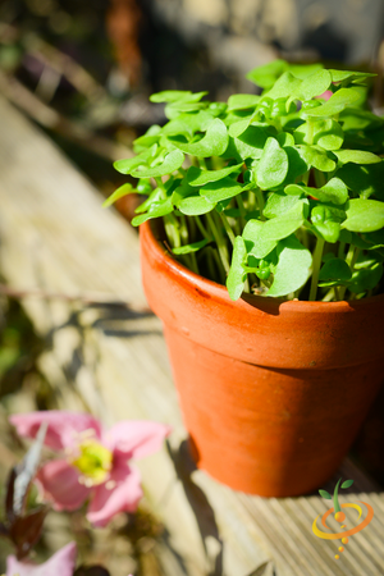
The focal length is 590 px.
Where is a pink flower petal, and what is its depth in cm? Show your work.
Location: (56, 426)
Edge pixels: (9, 420), (100, 429)
Size in the image = √((100 - 9)² + (429 - 420)²) = 91 px
True size ≈ 3.4 cm
Depth = focal length × true size / size in the image = 590 × 3.4 / 91 = 22.0 cm
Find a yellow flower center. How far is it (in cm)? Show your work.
Location: (92, 462)
Edge pixels: (91, 440), (94, 485)
Size in the image = √((94 - 91)² + (485 - 440)²) = 45 px
True size ≈ 1.7 cm
Depth = focal length × true size / size in the image = 590 × 1.7 / 45 = 22.3 cm
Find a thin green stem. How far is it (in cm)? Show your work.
Location: (316, 268)
Edge pixels: (311, 300), (320, 238)
Size in the image = √((320 - 311)² + (300 - 238)²) = 63 px
True size ≈ 1.7 cm
Depth = focal length × true size / size in the image = 590 × 1.7 / 63 = 15.9 cm
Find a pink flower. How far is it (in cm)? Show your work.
Location: (91, 461)
Edge pixels: (10, 421), (140, 476)
Size in the image = √((140 - 10)² + (476 - 421)²) = 141 px
True size ≈ 5.1 cm
Depth = focal length × true size / size in the image = 590 × 5.1 / 141 = 21.3 cm
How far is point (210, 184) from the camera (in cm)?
15.5
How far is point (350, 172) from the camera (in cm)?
15.7
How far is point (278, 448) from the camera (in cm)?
18.8
